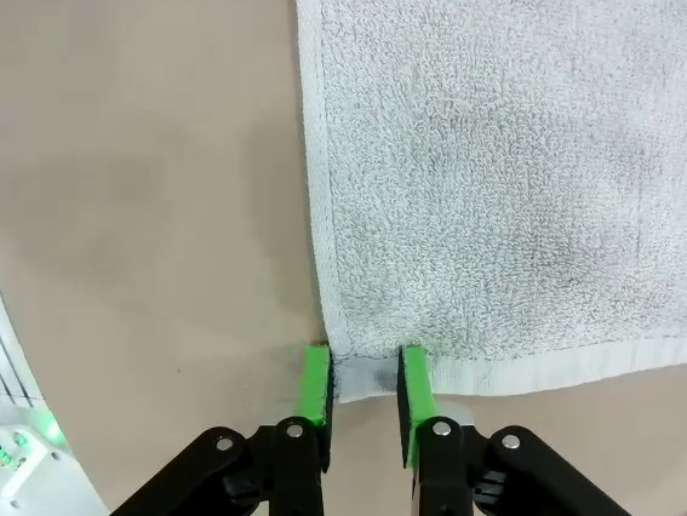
From where the camera stands, is the surface at (345, 361) or the surface at (227, 92) closer?
=> the surface at (227, 92)
what depth is the towel at (519, 175) at
Measure in cm.
=> 12.8 centimeters
Give me the depth of the tan table at (131, 187). Measure in cm.
=> 13.3 centimeters
How far back from the lens is the surface at (635, 103)? Measure in cm.
=> 11.6 centimeters
